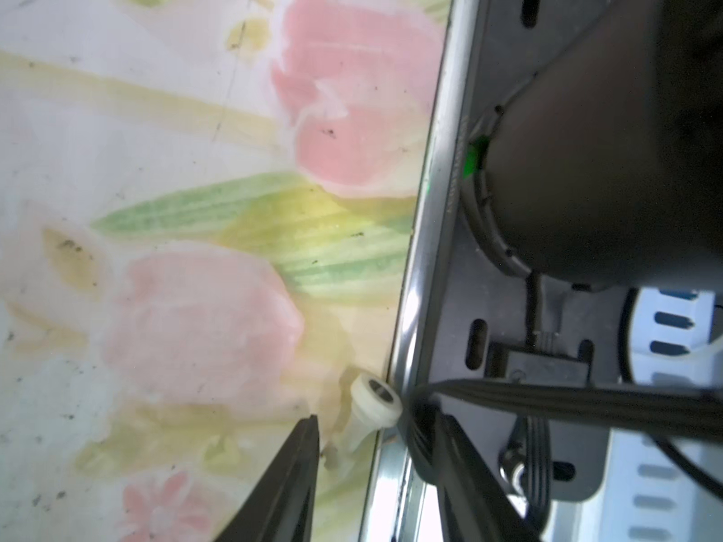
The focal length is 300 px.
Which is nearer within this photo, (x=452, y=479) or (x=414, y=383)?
(x=452, y=479)

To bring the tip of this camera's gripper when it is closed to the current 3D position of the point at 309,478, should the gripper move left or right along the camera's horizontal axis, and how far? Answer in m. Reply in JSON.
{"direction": "left", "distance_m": 0.019}

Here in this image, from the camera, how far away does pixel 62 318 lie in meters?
0.098

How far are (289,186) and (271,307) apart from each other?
0.038 meters

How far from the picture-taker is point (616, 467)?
0.362ft

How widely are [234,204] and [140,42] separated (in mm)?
55

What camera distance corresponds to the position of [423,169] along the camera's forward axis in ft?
0.351

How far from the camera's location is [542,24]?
0.325ft

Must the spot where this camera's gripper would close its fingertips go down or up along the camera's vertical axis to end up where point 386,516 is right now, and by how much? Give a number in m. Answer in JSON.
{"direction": "down", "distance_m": 0.031}

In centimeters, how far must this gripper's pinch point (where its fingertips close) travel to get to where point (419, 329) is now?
3.5

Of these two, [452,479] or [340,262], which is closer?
[452,479]

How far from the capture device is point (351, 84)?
0.344 feet

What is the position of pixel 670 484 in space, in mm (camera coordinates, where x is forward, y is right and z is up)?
(112, 119, -77)

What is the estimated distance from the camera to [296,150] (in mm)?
103

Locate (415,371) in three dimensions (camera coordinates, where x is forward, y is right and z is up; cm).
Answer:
(10.4, 1.9, -3.2)

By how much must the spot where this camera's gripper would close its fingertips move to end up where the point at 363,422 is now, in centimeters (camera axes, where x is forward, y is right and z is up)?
(0.4, -0.4, 0.2)

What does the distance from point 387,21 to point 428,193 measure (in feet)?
0.193

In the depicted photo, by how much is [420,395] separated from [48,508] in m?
0.118

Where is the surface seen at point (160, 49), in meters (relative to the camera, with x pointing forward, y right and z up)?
(0.099, -0.064, 0.066)

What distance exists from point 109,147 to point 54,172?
0.017m

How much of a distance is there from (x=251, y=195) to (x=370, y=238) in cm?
4.2

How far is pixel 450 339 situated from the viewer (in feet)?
0.317

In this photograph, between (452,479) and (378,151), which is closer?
(452,479)

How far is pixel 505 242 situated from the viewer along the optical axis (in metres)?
0.090

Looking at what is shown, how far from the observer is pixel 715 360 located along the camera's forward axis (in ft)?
0.369
